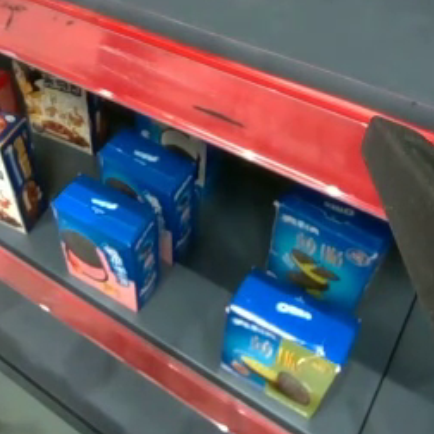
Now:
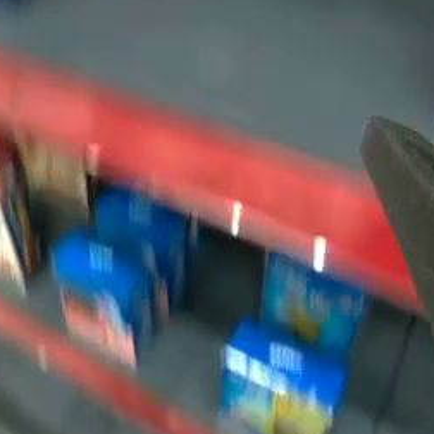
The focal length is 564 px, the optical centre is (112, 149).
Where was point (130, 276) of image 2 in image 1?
[133, 229]
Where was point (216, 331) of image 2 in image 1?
[220, 284]
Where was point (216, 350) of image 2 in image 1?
[220, 302]
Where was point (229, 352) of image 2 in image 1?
[234, 310]
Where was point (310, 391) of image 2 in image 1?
[317, 349]
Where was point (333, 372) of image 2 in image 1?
[342, 328]
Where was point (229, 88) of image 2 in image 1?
[252, 16]
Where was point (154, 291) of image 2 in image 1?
[159, 240]
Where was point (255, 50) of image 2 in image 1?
out of view
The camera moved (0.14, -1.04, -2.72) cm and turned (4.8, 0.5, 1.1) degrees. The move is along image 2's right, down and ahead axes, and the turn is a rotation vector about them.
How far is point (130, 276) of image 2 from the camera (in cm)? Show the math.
Same point in image 1: (133, 229)
Lens distortion: small
Without the rotation = (133, 229) rotated by (-4.8, -0.5, -1.1) degrees = (130, 277)
Shift in y = 277 - 276 = 1 px, too small to triangulate
Estimated depth: about 54.9 cm
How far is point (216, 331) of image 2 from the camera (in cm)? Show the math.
Same point in image 1: (220, 284)
Lens distortion: small
Without the rotation = (220, 284) rotated by (-4.8, -0.5, -1.1) degrees = (221, 333)
Shift in x = 221 - 216 = 5 px, too small to triangulate
Estimated depth: about 63.8 cm
